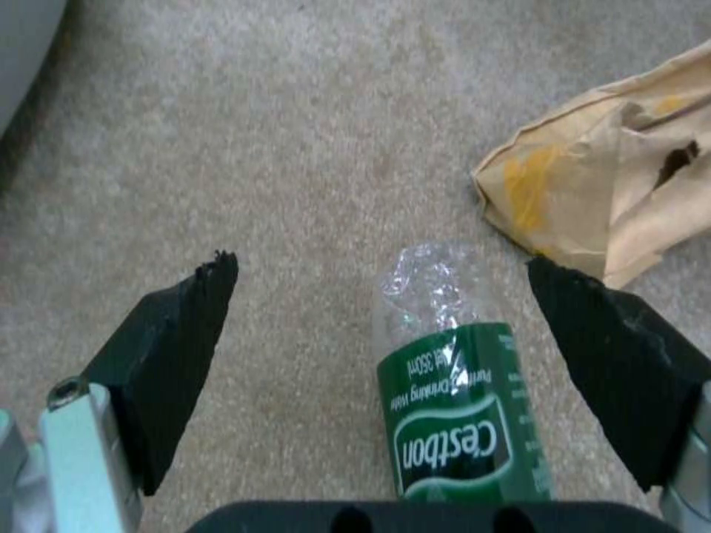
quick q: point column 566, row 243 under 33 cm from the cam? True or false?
True
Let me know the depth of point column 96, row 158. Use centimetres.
23.7
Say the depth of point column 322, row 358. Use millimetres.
197
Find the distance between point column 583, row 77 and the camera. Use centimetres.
28.6
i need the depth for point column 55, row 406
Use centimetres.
6.3
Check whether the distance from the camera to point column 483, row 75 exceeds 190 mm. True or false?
True
